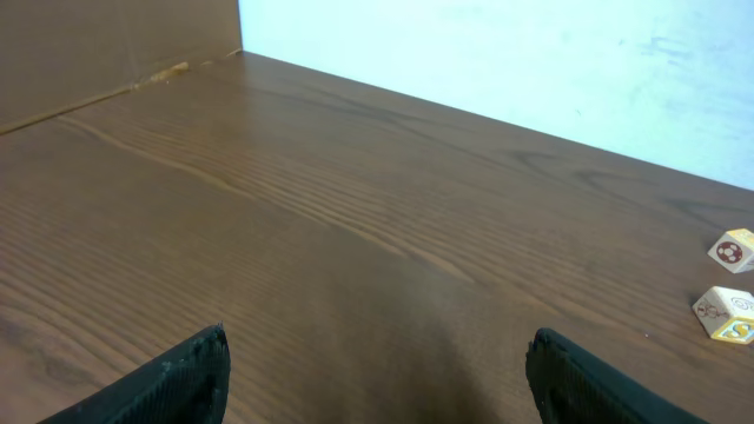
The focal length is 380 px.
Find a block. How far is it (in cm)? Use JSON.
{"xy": [723, 307], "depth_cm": 29.5}
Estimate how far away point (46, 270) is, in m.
0.284
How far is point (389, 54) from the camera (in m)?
0.602
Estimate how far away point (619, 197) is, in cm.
45.3
